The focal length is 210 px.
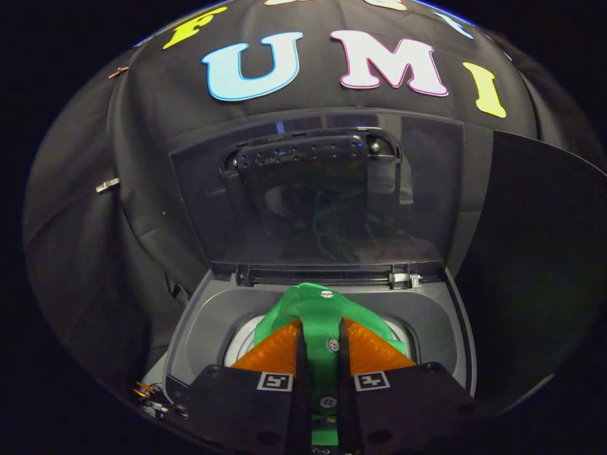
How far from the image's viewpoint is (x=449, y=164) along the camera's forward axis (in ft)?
0.548

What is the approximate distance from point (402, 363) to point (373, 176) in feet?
0.608

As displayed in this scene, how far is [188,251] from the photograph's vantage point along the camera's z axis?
77.0cm

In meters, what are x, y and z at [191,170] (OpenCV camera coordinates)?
(-0.143, -0.083, 0.225)

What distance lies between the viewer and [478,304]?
0.175 m

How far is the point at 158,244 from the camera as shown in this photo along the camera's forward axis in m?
0.742

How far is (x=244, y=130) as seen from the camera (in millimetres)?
197

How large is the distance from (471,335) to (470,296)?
82 millimetres

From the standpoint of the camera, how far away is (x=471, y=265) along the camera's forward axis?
20.6cm

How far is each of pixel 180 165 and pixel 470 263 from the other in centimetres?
41.1

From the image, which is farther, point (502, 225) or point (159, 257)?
point (159, 257)

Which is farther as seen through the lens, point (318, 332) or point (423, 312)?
point (423, 312)

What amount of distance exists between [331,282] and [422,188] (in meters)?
0.175

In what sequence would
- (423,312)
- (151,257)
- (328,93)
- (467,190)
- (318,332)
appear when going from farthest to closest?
(151,257) > (467,190) > (328,93) > (423,312) > (318,332)

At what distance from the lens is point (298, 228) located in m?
0.242

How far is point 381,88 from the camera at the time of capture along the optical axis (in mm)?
429

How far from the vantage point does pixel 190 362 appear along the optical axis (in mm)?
161

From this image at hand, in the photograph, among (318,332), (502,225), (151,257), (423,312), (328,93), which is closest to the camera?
(318,332)

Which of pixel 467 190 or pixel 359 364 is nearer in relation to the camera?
pixel 359 364

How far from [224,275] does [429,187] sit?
0.303 m

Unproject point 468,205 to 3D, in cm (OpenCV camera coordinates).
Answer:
(60.2, -10.2, 58.5)

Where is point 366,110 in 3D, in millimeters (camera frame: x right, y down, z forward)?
(57, -132, 165)

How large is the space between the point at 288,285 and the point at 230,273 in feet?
0.299
